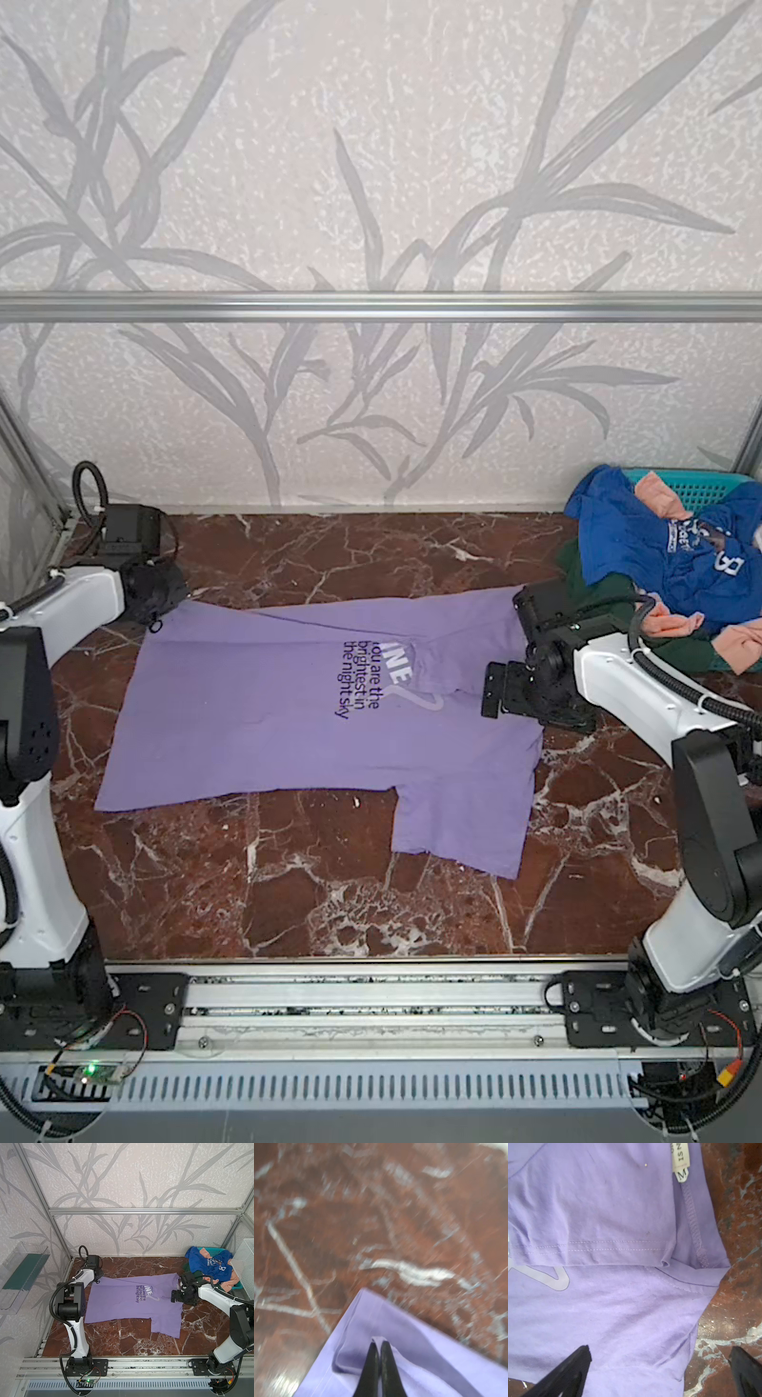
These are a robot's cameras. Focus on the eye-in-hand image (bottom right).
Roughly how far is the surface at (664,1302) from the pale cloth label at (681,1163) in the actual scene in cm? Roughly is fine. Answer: Around 11 cm.
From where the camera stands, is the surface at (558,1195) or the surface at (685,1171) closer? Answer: The surface at (685,1171).
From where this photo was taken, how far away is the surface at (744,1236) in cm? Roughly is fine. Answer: Around 11 cm.
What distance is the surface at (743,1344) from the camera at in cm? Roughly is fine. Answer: Around 12 cm.
